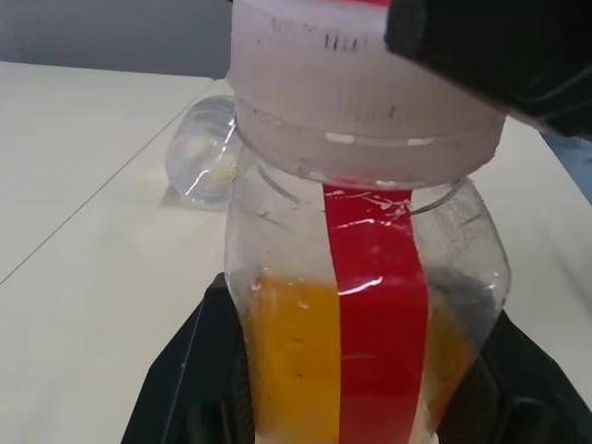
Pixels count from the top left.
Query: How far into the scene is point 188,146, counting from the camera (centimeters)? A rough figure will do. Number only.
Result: 31
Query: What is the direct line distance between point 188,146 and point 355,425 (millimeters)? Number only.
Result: 269
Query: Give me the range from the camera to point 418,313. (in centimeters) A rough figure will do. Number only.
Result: 6
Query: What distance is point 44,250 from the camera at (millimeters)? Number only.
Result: 280
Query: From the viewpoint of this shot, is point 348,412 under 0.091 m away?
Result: yes
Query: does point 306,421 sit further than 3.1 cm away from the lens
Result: yes
